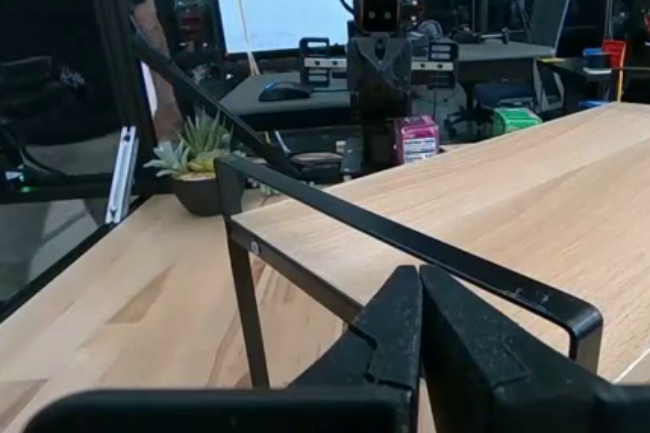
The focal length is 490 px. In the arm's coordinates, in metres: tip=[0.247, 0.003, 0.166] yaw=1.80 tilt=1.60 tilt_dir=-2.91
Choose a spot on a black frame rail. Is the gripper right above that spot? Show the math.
Black frame rail: at (553, 305)
Spot straight below the gripper: (427, 430)
Error right in the picture ~ 0.031 m
Error up in the picture ~ 0.003 m
Picture right, in the arm's axes = (cos(yaw), sin(yaw)) = (cos(1.80), sin(1.80)) = (-0.227, 0.974)
Picture up, in the arm's axes = (-sin(yaw), cos(yaw)) = (-0.974, -0.227)
Move = error right * picture right + error up * picture up = 0.031 * (-0.227, 0.974) + 0.003 * (-0.974, -0.227) = (-0.010, 0.030) m
Target = tip + move = (0.247, 0.003) + (-0.010, 0.030) = (0.237, 0.033) m
Length of the move = sqrt((-0.010)**2 + 0.030**2) = 0.032 m
Lined up (within 0.02 m)? 0.032 >= 0.02, so no
